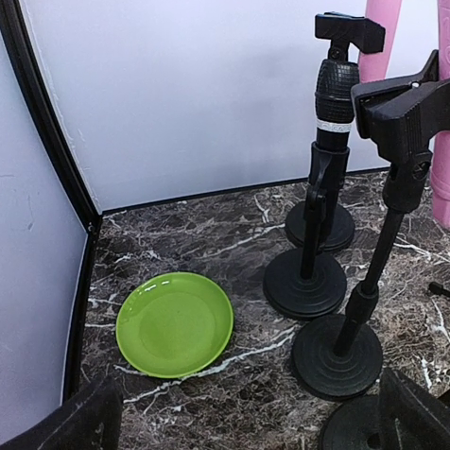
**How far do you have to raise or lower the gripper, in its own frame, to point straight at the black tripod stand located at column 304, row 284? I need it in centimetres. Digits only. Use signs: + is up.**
-14.8

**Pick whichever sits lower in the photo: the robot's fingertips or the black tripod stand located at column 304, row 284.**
the robot's fingertips

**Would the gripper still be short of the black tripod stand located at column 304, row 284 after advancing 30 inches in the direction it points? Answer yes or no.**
no

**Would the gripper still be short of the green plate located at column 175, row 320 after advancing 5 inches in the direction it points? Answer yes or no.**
yes

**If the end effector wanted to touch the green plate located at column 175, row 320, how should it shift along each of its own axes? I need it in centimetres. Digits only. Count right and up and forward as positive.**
-8.8, -18.6, 25.0

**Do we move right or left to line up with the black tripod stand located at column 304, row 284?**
right

